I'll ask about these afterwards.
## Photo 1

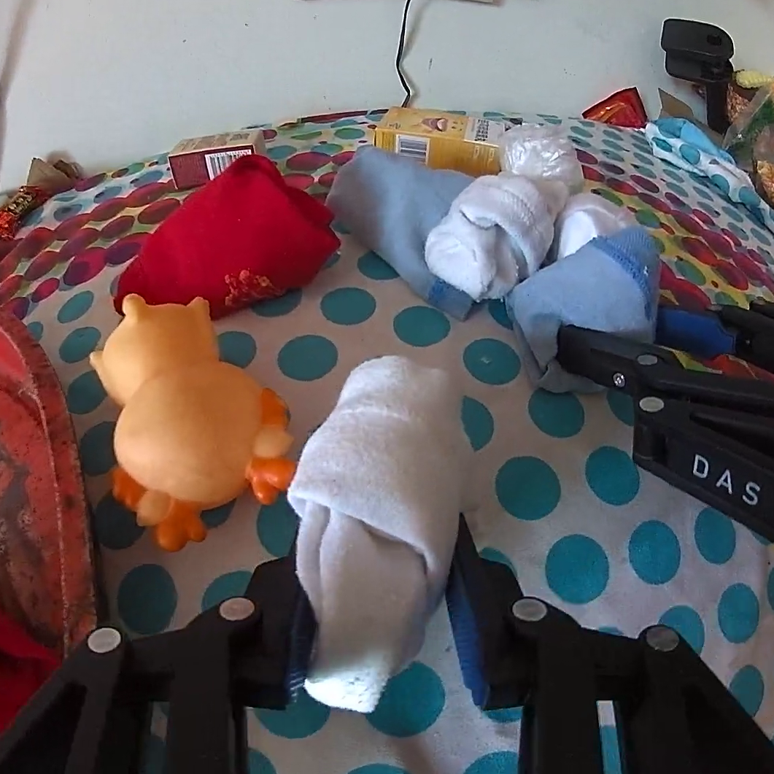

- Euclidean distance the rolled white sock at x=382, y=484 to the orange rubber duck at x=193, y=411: 0.058 metres
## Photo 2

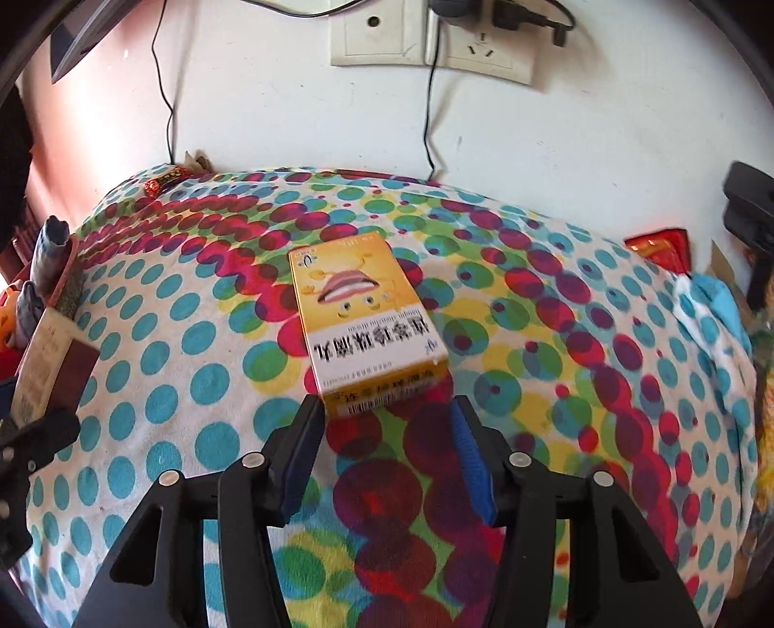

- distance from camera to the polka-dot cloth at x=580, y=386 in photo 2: 0.131 metres
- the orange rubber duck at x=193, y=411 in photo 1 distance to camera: 0.116 metres
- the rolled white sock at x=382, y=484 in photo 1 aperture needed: 0.036 metres
